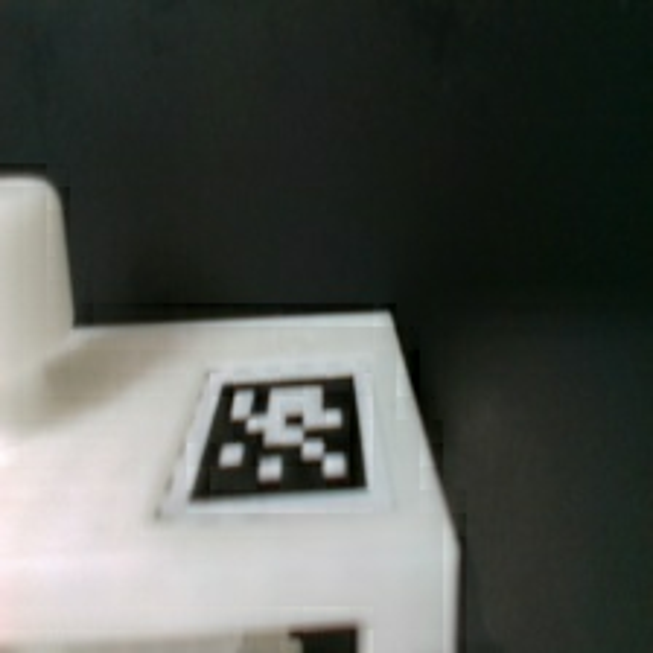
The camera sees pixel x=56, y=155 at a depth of 8.5 centimeters.
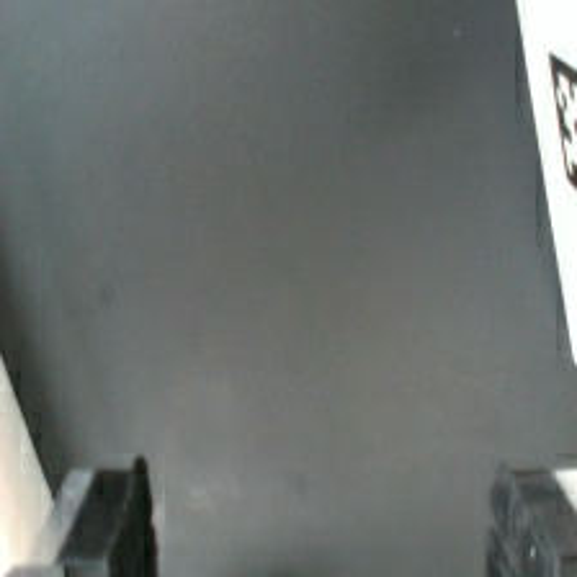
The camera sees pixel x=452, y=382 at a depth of 14.3 centimeters.
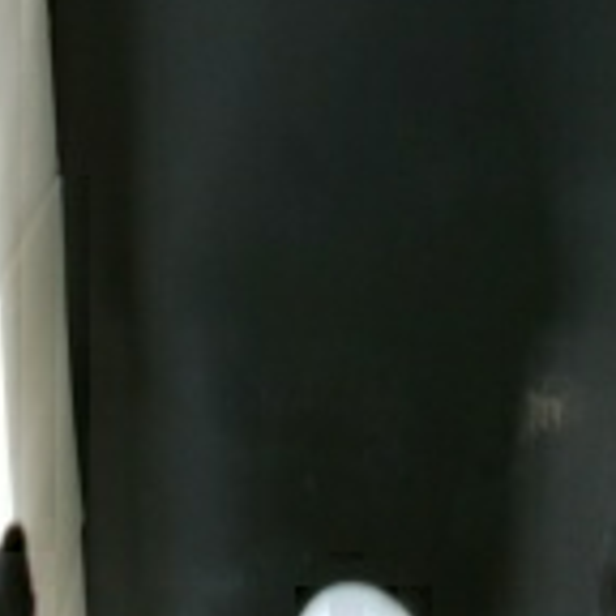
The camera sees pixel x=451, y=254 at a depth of 13.8 centimeters.
